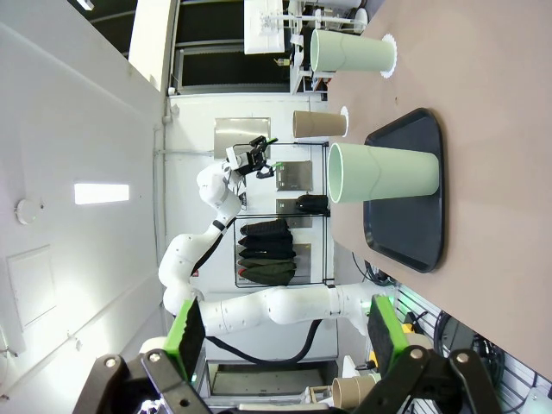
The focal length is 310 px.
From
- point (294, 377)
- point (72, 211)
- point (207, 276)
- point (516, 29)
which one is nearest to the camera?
point (516, 29)

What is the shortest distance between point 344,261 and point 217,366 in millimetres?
2973

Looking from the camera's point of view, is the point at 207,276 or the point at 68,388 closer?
the point at 68,388

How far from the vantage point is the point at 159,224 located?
172.23 inches

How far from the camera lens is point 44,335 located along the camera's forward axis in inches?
63.89

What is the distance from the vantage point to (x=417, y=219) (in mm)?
494

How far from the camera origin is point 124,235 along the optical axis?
3.225 m

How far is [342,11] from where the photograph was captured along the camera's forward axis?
8.712 ft

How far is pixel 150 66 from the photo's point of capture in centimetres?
383.4

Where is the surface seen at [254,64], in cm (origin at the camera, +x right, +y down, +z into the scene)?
(-34.4, -231.7, 440.4)

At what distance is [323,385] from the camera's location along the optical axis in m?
4.407

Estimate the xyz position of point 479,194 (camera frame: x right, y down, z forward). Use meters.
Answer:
(0.251, -0.027, 0.333)

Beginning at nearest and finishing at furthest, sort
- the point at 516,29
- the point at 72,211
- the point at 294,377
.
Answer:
the point at 516,29 → the point at 72,211 → the point at 294,377

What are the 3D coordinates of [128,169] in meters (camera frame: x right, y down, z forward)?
(-1.745, -0.547, 3.381)

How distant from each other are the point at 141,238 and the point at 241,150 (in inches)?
124.96

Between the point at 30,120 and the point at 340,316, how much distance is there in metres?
2.245

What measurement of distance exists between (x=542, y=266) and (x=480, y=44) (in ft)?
0.872

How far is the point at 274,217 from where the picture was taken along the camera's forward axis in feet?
13.786

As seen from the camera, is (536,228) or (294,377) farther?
(294,377)

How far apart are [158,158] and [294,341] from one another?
341.3 cm

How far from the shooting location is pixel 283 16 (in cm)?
264.7

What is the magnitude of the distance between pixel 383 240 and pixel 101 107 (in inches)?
119.12

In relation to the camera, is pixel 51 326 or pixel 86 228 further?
pixel 86 228
